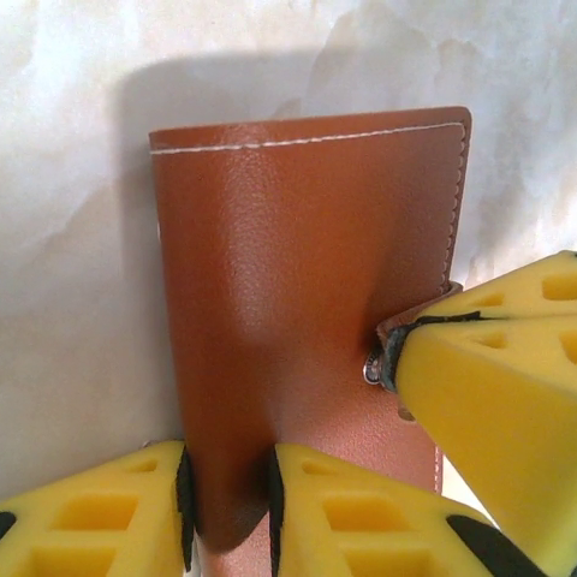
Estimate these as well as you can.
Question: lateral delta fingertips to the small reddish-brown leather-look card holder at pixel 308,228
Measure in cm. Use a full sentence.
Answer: The left/right gap between the gripper fingers and the small reddish-brown leather-look card holder at pixel 308,228 measures 1.3 centimetres to the right.

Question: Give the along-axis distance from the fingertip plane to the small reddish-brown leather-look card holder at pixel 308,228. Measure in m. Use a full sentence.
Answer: Moving straight along its axis, the tool tip reaches the level of the small reddish-brown leather-look card holder at pixel 308,228 after 0.008 metres.

